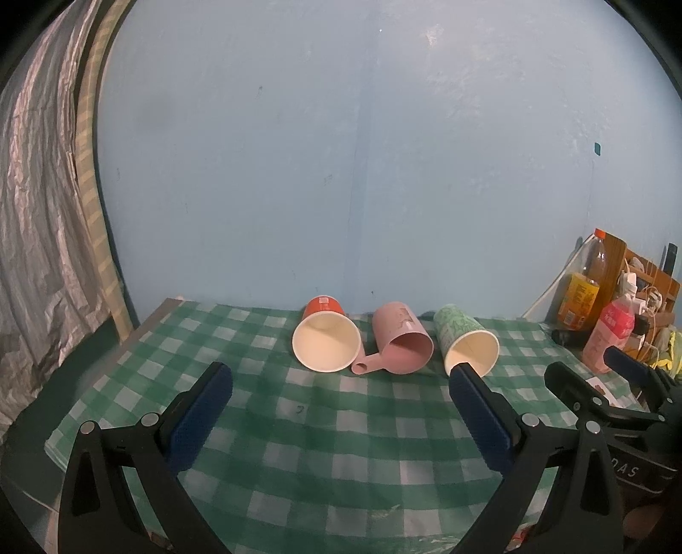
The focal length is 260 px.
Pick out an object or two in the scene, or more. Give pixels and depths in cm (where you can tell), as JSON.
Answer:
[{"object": "orange paper cup", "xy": [326, 339], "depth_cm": 36.0}, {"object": "pink plastic mug", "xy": [401, 343]}, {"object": "green paper cup", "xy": [467, 341]}]

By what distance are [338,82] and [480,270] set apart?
0.424 m

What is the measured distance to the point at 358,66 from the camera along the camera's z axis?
303 millimetres

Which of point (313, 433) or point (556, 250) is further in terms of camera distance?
point (556, 250)

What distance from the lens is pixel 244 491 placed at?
0.571ft

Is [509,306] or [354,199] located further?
[509,306]

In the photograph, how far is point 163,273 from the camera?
445mm

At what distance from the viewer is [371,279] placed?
1.521 ft

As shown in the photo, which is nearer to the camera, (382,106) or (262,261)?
(382,106)

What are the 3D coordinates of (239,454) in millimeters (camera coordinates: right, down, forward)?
(-101, 168, 211)

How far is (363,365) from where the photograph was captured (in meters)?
0.346

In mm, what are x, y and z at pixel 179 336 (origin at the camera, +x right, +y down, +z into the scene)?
(-257, 80, 360)

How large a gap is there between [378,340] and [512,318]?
14.87 inches

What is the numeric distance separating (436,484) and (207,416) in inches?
9.48

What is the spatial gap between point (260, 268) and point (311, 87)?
0.321 meters

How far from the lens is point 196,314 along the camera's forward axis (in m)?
0.421

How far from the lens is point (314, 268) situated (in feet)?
1.481

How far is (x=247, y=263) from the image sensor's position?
1.453 feet
